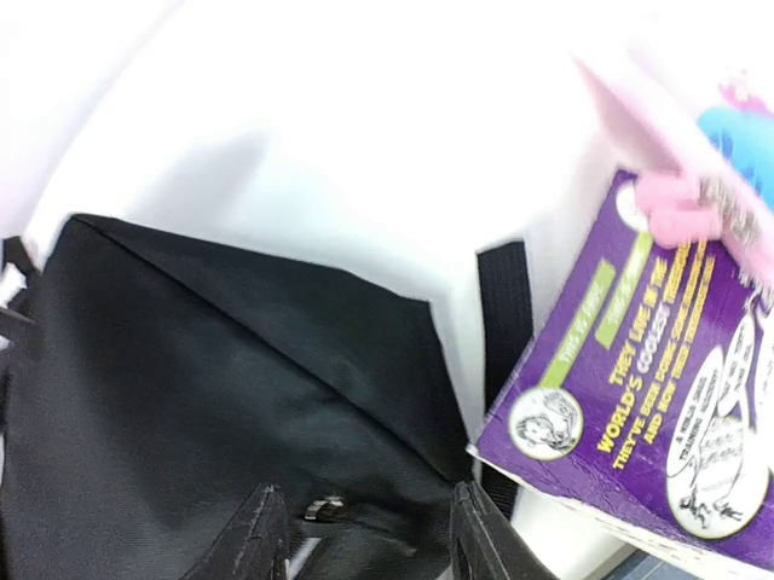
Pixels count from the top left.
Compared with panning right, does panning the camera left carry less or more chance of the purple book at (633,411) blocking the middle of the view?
less
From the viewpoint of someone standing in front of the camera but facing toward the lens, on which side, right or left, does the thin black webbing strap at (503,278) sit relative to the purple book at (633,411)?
right
